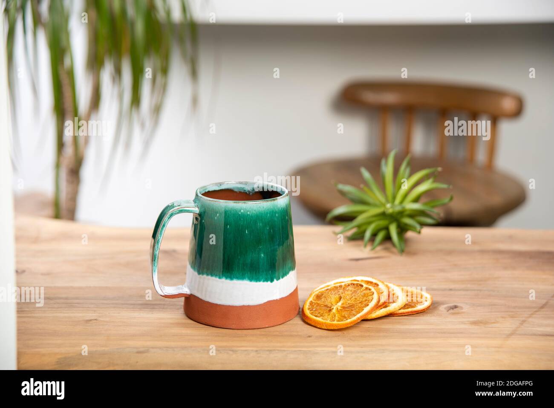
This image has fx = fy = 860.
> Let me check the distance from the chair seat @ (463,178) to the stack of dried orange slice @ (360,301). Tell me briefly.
Around 26.0 inches, point to point.
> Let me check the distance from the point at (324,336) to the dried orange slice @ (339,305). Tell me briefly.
Around 1.4 inches, point to point.
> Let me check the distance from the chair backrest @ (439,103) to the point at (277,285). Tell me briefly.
Around 36.2 inches, point to point.
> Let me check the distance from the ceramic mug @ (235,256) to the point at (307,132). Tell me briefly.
Around 40.6 inches, point to point.
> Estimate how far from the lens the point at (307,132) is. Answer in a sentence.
I'd estimate 66.4 inches.
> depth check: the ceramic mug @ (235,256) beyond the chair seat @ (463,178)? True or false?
false
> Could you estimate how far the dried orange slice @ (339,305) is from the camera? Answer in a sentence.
That's 27.8 inches.
